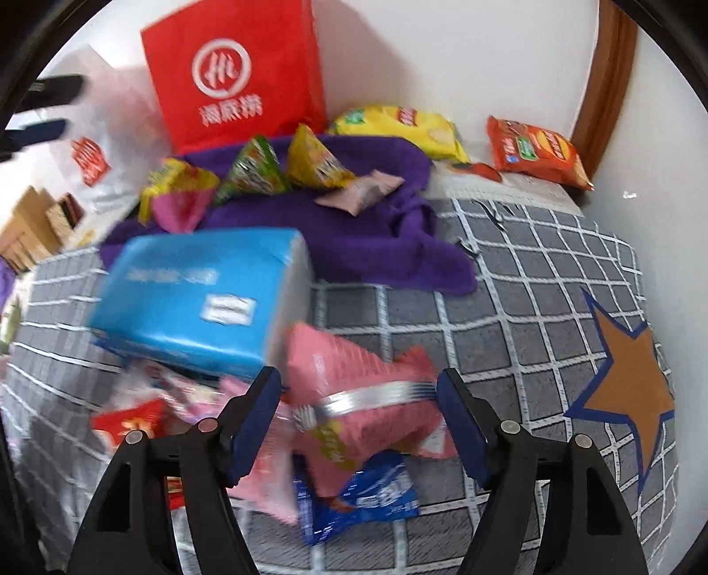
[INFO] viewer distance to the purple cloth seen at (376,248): 6.9 inches.
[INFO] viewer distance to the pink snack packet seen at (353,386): 4.2 inches.
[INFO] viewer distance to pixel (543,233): 9.2 inches.
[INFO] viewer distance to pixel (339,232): 8.7 inches.
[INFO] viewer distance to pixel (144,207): 8.2 inches.
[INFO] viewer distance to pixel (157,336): 4.5 inches.
